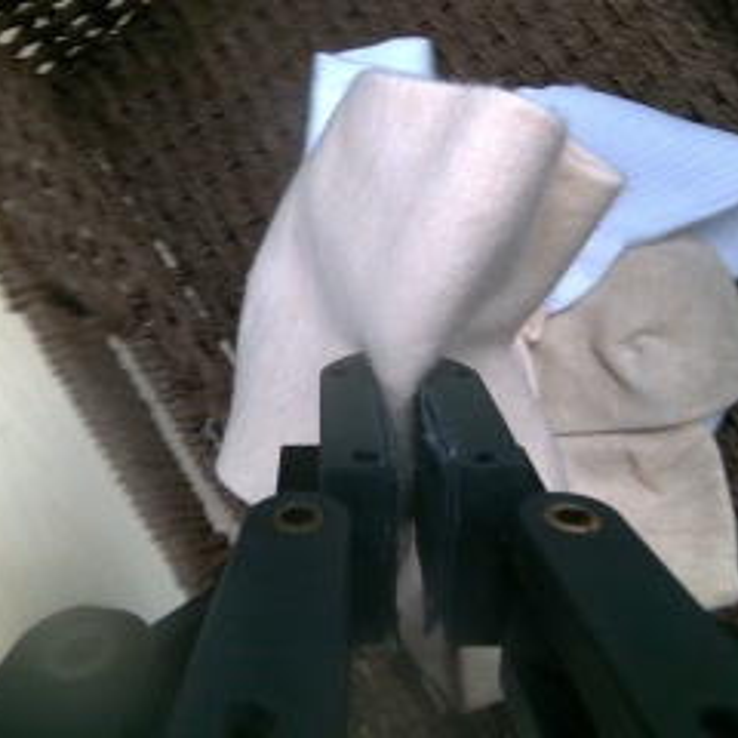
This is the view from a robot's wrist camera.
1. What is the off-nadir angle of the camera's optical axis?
11°.
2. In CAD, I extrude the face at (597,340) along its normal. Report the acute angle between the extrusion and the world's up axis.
34°.
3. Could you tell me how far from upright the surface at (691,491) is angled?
69°.
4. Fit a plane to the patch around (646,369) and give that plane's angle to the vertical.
84°.
